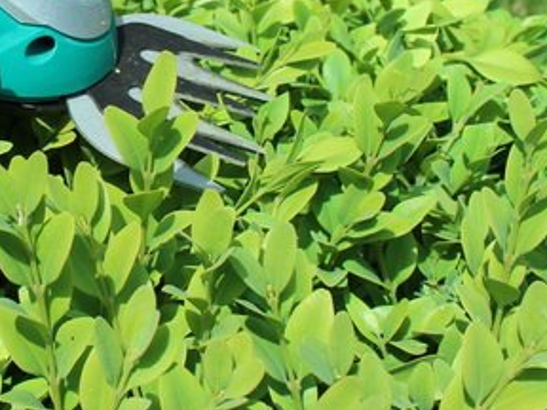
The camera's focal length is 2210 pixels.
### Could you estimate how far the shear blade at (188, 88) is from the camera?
about 70.9 centimetres

